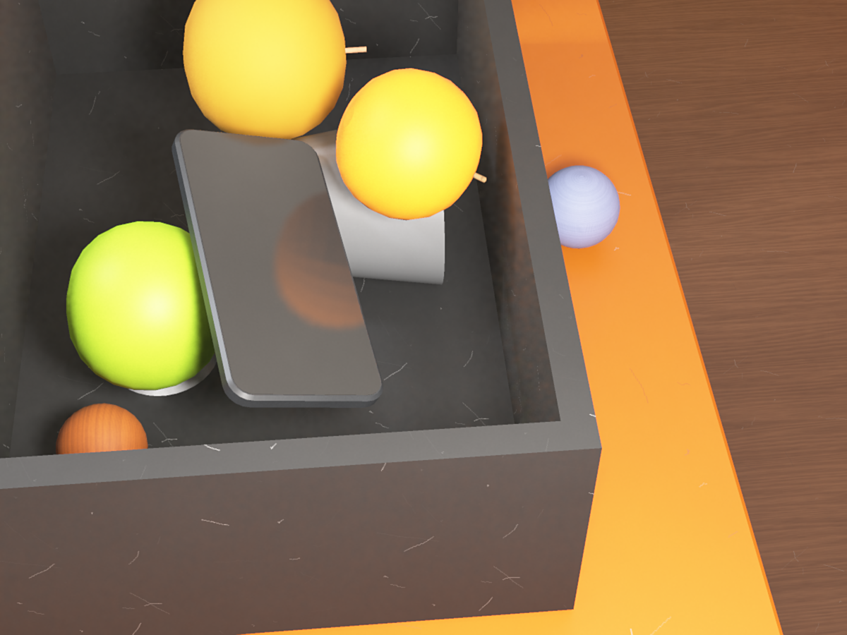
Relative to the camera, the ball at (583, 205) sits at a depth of 713 millimeters.
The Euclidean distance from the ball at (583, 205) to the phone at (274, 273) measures 183 millimeters.
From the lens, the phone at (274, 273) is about 607 millimeters away.
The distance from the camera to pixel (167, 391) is 674 millimeters.
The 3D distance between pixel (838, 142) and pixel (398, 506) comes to 1549 millimeters.
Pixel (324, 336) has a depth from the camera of 598 millimeters.
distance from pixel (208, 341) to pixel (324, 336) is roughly 57 millimeters
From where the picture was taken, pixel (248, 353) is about 576 millimeters away.
